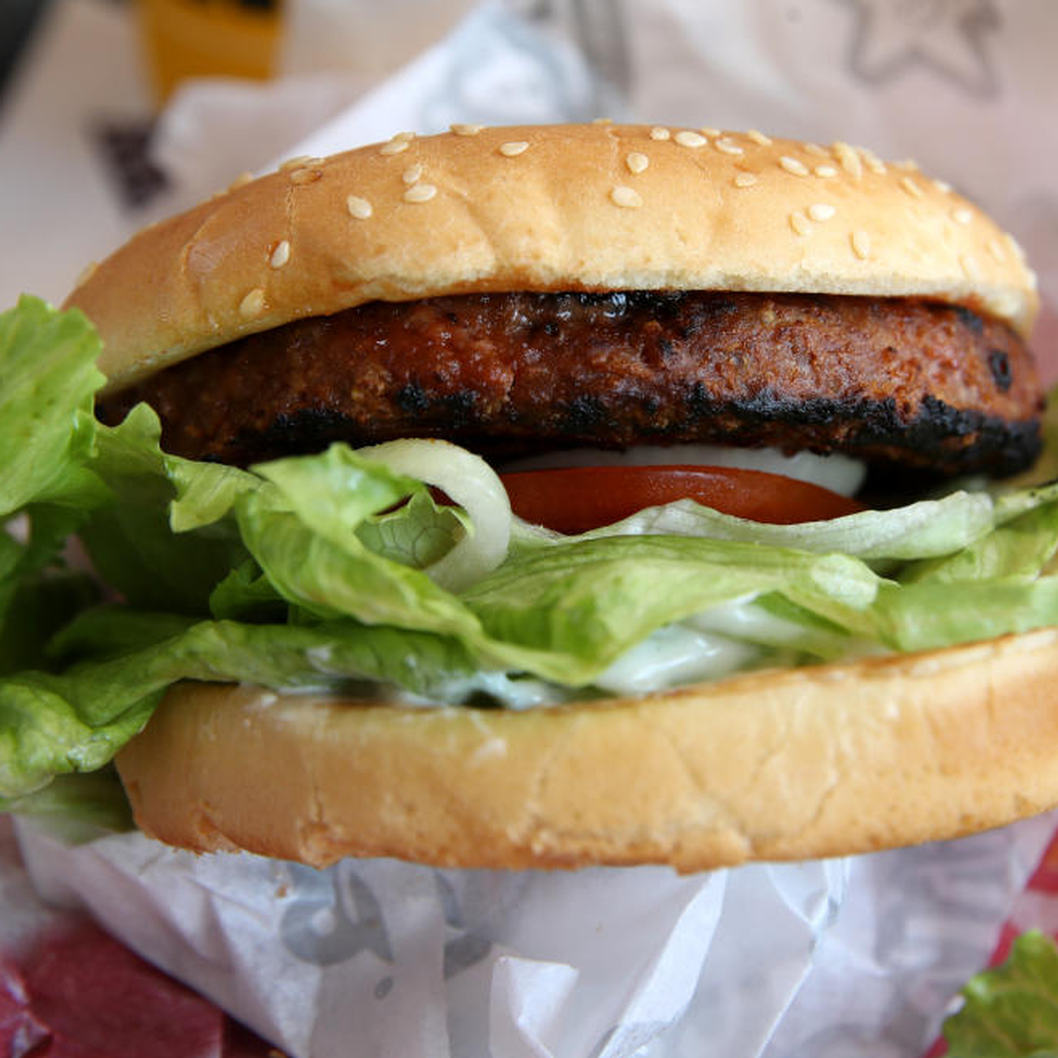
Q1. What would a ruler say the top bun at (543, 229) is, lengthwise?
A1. roughly 4.1 in

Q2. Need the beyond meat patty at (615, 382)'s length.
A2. roughly 4.3 in

